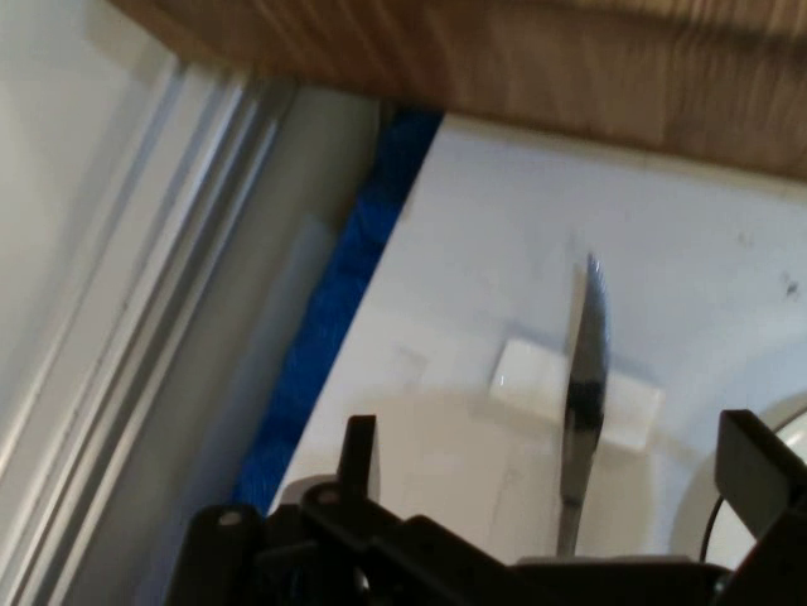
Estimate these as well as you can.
Prompt: how wide the knife at (584, 378) is, in centimeters?
Response: Roughly 1.7 cm.

Prompt: Give the true size of the knife at (584, 378) along its longest axis. (Unit: centimeters)
Response: Roughly 13.6 cm.

